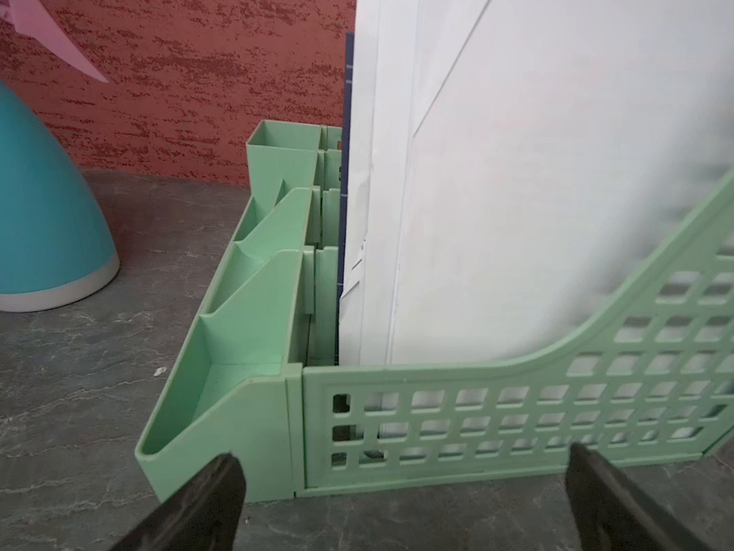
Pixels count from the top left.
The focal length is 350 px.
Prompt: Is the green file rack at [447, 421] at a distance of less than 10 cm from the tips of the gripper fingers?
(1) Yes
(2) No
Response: 1

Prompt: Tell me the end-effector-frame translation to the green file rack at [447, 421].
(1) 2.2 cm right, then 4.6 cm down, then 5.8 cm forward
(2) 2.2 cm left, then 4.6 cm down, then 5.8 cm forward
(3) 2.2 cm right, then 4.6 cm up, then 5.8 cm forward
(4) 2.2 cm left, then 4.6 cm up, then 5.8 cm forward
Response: 1

